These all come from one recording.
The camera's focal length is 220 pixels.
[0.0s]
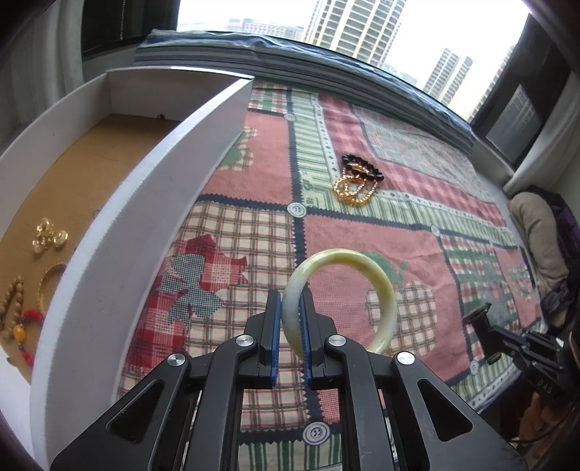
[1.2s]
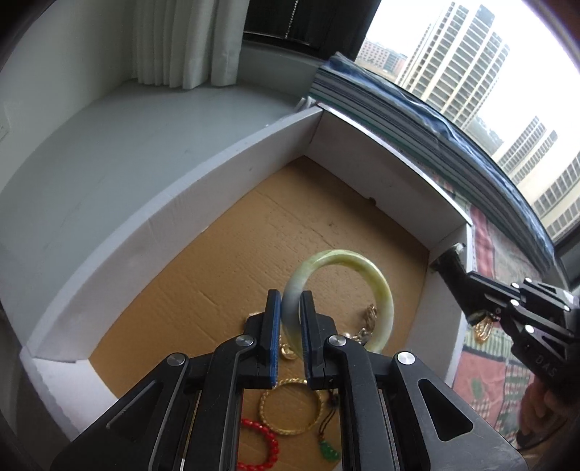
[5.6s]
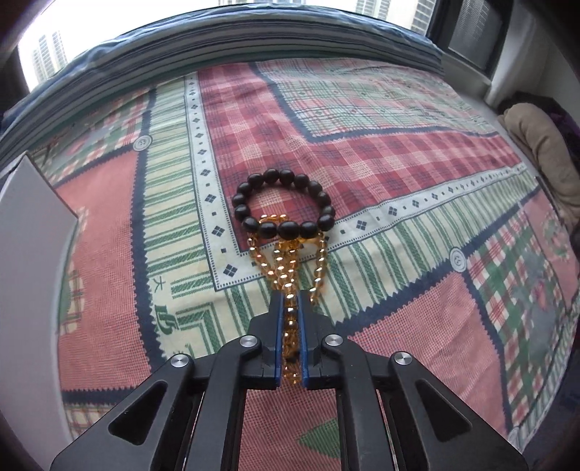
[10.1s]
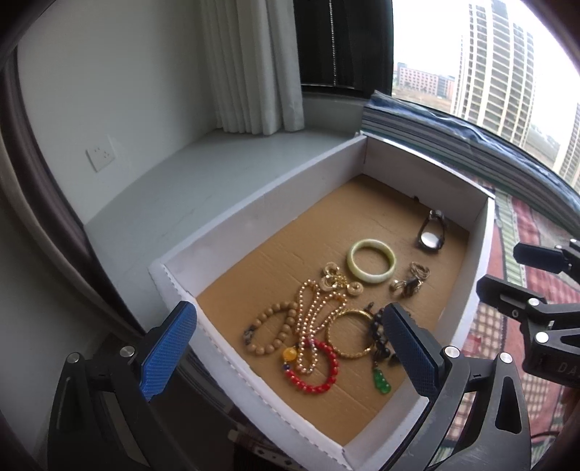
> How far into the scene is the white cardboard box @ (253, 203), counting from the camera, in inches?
11.9
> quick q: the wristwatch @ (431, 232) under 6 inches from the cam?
no
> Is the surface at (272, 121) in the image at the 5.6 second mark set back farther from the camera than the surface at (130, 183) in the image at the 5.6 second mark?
yes
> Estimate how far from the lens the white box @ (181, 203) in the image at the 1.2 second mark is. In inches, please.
7.0
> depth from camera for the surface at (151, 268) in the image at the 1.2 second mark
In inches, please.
7.8
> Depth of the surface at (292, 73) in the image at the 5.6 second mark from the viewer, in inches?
11.4
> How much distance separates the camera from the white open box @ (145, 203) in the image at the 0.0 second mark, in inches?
5.1
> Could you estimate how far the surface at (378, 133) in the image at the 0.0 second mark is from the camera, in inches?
18.3
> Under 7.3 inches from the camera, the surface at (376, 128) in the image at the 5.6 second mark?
no
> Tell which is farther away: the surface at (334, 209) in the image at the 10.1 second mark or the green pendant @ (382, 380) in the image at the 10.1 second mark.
surface at (334, 209) in the image at the 10.1 second mark
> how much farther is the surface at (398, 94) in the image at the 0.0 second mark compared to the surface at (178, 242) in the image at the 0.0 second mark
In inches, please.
12.0
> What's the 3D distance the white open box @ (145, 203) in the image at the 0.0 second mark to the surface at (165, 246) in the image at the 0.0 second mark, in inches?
2.8
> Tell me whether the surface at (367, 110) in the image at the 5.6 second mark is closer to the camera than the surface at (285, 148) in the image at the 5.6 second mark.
no
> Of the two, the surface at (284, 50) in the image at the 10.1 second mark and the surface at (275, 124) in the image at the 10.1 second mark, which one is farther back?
surface at (275, 124) in the image at the 10.1 second mark
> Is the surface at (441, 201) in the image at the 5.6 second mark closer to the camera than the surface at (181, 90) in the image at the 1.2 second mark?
yes
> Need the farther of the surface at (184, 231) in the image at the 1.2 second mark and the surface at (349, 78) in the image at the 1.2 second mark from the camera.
surface at (349, 78) in the image at the 1.2 second mark
